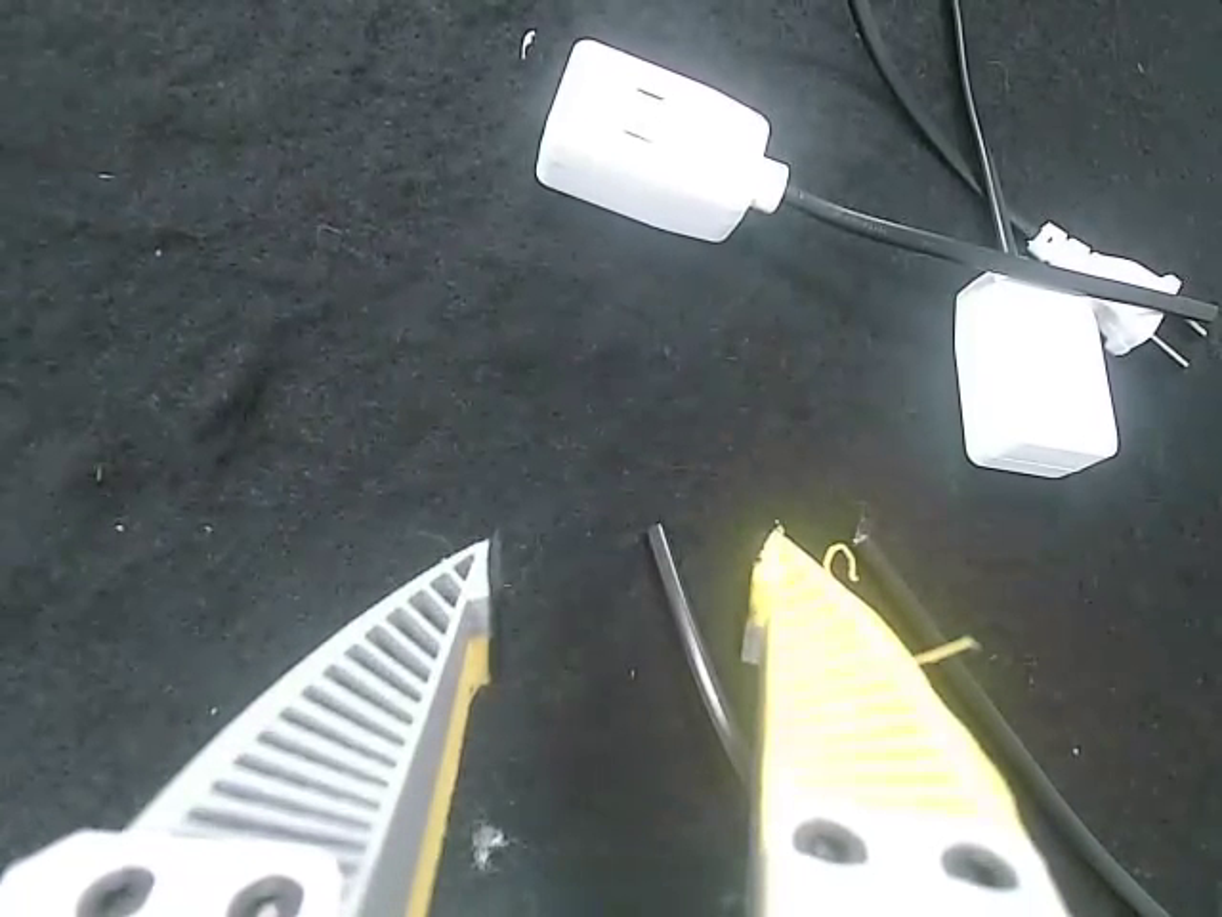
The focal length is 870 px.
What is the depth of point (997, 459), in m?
0.211
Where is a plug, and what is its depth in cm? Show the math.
Position in the image: (642, 142)
Opposite edges: (552, 107), (781, 192)
Span in pixels = sqrt((781 - 552)^2 + (192 - 107)^2) = 244 px
True span ≈ 5.6 cm
Depth = focal length * true span / span in pixels = 870 * 5.6 / 244 = 20.0 cm
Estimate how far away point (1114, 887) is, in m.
0.191
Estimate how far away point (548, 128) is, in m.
0.197
